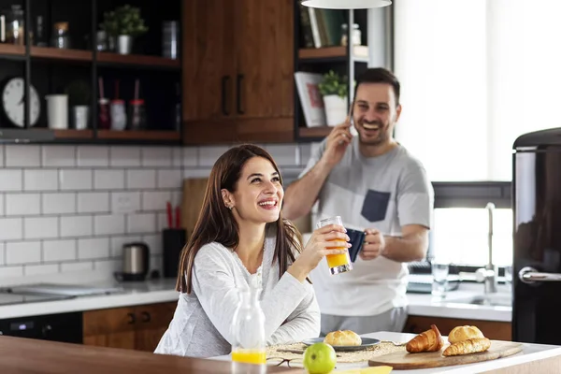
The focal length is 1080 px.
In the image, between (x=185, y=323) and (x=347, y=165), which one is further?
(x=347, y=165)

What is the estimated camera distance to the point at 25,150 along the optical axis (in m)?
5.18

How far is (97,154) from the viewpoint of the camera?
5.51m

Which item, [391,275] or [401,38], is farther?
[401,38]

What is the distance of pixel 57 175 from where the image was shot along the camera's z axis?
210 inches

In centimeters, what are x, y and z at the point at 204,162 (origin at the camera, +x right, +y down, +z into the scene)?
(-41, -13, 586)

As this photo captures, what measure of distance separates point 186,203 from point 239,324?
11.4 feet

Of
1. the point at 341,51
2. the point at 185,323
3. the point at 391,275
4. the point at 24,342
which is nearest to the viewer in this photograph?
the point at 24,342

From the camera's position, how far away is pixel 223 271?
310 cm

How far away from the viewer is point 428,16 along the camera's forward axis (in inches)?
199

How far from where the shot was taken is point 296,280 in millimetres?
3023

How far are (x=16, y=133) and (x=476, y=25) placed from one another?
6.99 ft

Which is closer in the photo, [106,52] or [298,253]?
[298,253]

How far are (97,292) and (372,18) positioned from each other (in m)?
1.80

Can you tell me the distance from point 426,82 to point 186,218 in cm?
156

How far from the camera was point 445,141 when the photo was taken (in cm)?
501

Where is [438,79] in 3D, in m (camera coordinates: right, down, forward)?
(0.74, -0.50, 5.03)

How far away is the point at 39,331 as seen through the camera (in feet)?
14.8

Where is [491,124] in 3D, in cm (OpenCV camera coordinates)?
(95, -28, 485)

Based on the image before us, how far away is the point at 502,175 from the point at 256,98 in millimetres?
1270

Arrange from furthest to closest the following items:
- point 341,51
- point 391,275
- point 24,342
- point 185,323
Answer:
point 341,51 → point 391,275 → point 185,323 → point 24,342

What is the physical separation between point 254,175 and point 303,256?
1.22 feet

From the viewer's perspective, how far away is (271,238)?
3.31 meters
